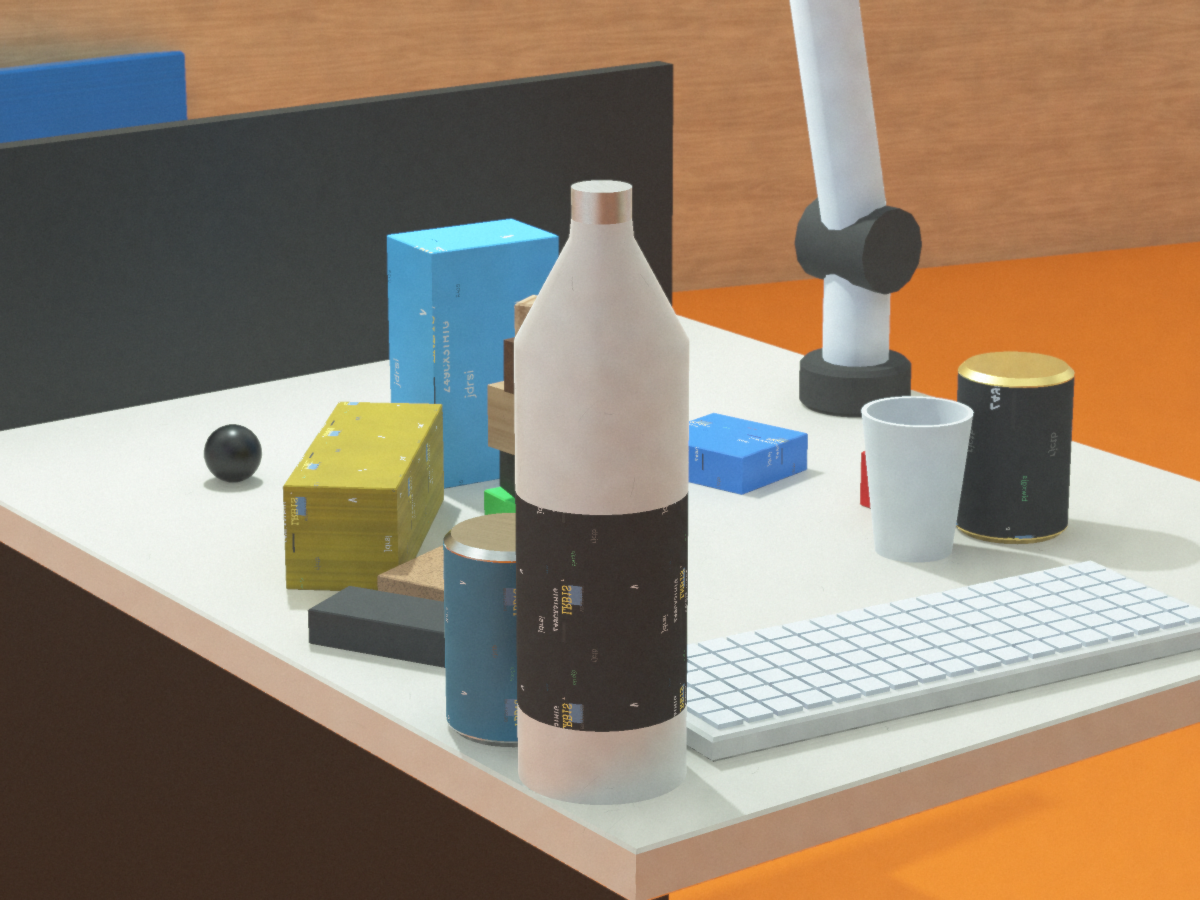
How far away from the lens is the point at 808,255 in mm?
2230

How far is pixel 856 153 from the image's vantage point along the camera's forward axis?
217.8 cm

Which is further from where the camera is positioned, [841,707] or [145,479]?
[145,479]

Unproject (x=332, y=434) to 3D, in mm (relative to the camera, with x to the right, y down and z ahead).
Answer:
(-171, -10, 1953)

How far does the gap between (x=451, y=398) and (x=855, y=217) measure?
347 mm

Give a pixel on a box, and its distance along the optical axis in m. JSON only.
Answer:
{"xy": [380, 625], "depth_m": 1.749}

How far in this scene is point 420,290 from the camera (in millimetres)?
2035

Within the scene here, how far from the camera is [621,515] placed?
1.506 m

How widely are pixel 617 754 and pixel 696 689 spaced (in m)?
0.129

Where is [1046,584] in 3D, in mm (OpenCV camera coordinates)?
(267, 80, 1823)

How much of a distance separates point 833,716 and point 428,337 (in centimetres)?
51.5

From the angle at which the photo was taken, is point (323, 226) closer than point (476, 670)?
No

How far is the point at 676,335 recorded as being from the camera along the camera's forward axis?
4.947 ft

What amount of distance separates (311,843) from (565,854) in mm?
937

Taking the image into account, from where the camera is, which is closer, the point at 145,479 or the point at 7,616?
the point at 145,479

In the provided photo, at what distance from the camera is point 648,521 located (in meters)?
1.513

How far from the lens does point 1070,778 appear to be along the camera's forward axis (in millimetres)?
3128

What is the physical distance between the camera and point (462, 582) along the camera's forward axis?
5.263ft
